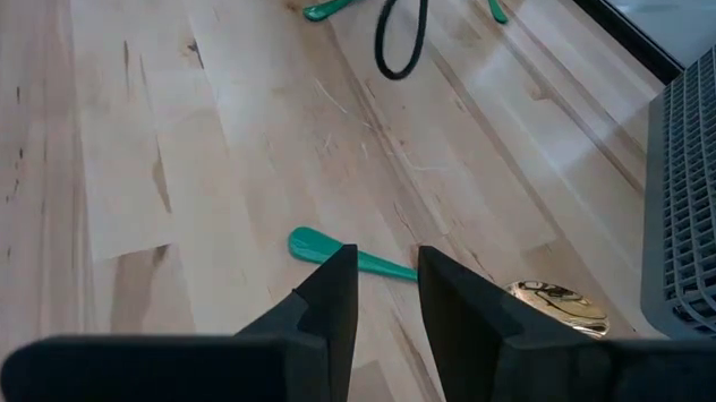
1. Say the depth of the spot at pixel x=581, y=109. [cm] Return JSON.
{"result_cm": 39.3}
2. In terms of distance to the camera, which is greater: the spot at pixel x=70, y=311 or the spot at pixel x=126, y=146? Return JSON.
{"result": "spot at pixel x=126, y=146"}
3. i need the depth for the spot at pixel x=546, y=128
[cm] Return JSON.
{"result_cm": 36.0}
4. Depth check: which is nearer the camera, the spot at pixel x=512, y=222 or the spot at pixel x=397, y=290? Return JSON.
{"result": "spot at pixel x=397, y=290"}
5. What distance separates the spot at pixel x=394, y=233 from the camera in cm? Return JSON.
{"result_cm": 25.6}
